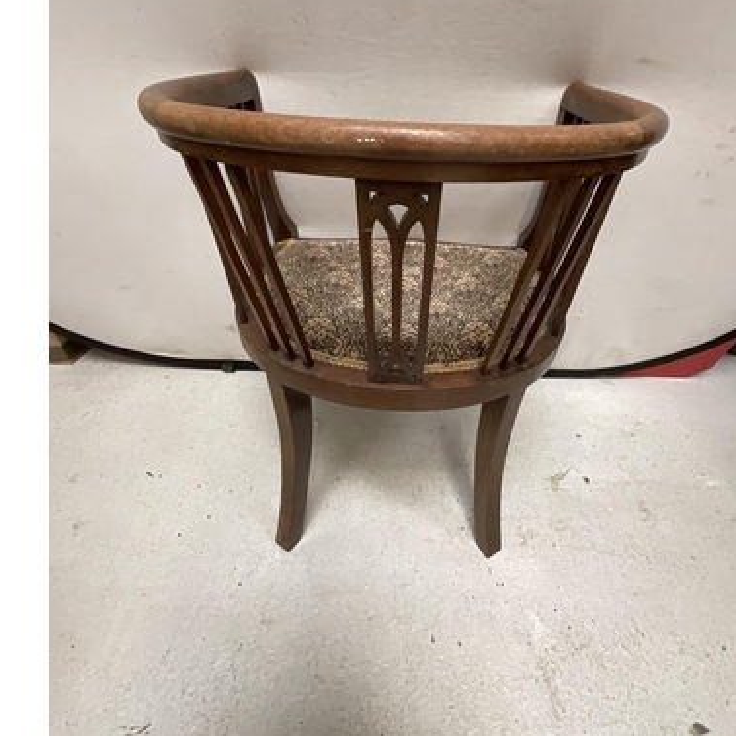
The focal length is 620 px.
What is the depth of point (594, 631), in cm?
101.7
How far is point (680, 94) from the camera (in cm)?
110.8
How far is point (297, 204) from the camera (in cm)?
125.9
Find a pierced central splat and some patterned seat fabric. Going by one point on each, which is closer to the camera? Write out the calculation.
Pierced central splat: pixel (397, 233), depth ≈ 69.6 cm
Patterned seat fabric: pixel (449, 301), depth ≈ 96.0 cm
Depths: 69.6 < 96.0
Closer to the camera: pierced central splat
